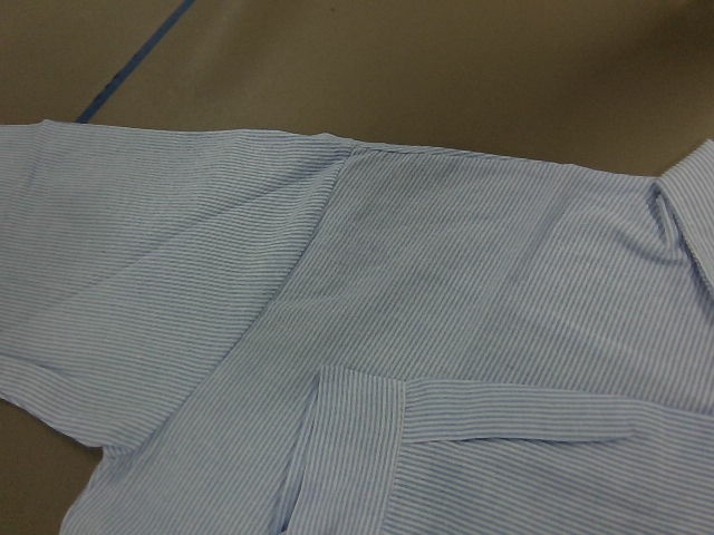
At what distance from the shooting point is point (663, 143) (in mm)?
296

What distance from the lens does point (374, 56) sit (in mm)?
360

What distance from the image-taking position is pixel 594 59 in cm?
33.0

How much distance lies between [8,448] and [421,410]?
0.728 ft

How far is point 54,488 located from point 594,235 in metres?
0.311

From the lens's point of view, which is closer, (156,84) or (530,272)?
(530,272)

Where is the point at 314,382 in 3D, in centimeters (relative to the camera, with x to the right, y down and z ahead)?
(-2.3, 6.0, 26.5)

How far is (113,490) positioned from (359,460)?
0.126m

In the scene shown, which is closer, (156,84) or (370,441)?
(370,441)

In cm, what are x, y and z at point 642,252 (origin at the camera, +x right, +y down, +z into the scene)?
(14.8, -0.7, 26.9)

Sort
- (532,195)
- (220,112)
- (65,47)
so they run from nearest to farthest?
(532,195) → (220,112) → (65,47)

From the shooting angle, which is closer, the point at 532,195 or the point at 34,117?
the point at 532,195

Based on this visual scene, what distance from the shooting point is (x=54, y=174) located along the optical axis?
35.6 centimetres

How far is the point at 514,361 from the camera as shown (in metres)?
0.255

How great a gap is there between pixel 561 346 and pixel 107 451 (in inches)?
9.28

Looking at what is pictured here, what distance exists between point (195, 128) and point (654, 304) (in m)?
0.300

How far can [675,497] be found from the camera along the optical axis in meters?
0.219

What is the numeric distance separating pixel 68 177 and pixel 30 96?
0.098 metres

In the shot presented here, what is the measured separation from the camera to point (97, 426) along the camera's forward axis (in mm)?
271

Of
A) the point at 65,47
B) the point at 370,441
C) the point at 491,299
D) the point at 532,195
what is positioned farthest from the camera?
the point at 65,47

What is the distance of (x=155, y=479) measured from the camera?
0.848ft

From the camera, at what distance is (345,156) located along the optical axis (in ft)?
1.045

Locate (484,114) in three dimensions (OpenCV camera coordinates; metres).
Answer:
(0.080, -0.096, 0.325)
